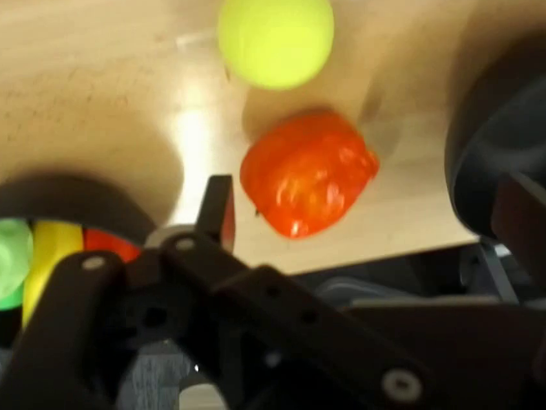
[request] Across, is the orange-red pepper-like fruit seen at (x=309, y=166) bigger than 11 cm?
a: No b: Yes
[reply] a: No
